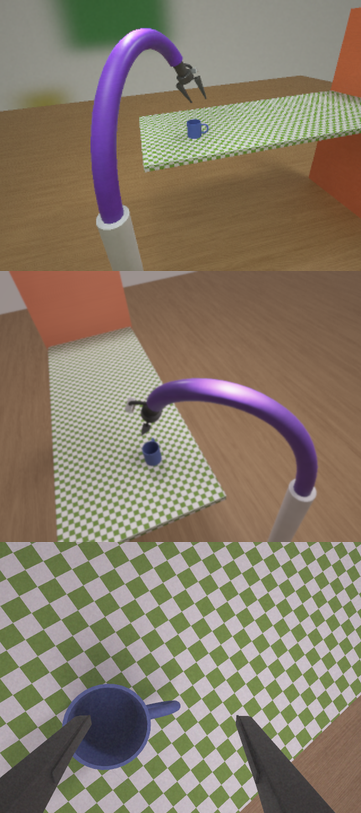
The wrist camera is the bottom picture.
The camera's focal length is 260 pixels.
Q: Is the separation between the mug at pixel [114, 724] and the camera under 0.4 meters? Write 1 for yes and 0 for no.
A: 1
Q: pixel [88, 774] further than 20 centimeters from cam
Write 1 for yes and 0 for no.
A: 1
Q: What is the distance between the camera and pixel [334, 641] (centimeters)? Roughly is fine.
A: I'd estimate 38 centimeters.
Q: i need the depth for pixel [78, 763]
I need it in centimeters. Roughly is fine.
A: I'd say 27 centimeters.
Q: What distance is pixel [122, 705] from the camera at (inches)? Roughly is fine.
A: 11 inches or so.
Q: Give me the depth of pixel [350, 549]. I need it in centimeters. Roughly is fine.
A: 40 centimeters, roughly.
